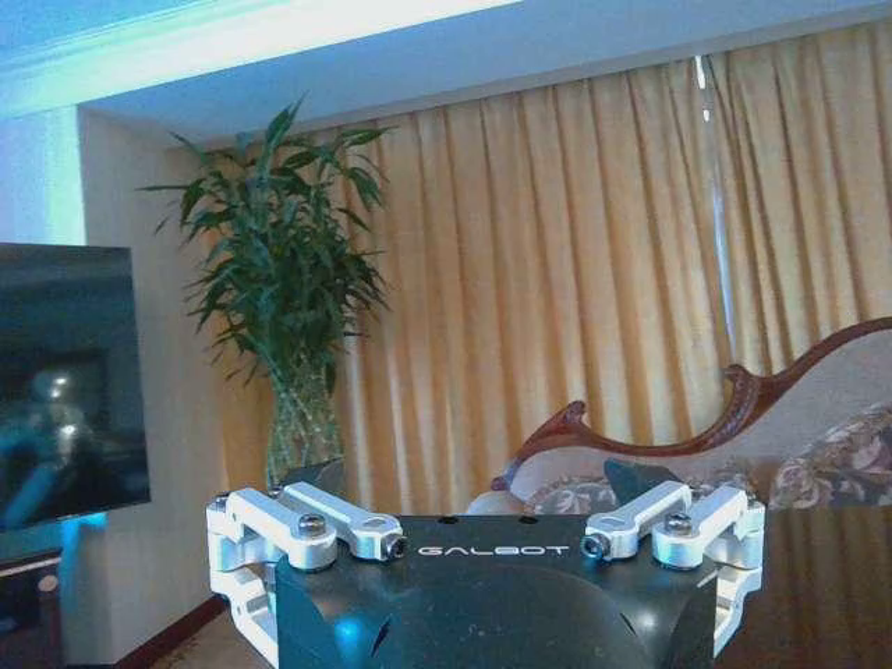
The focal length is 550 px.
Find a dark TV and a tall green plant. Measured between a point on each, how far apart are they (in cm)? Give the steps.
Dark TV: pixel (73, 432), depth ~ 186.1 cm
Tall green plant: pixel (286, 285), depth ~ 196.6 cm
Offset across the image ~ 87.4 cm
Depth offset = 196.6 - 186.1 = 10.5 cm
Distance = sqrt(offset across the image**2 + depth offset**2) = sqrt(87.4**2 + 10.5**2) = 88.0 cm
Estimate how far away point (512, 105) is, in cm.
262.1
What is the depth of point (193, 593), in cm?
249.2
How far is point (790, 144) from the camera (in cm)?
239.6
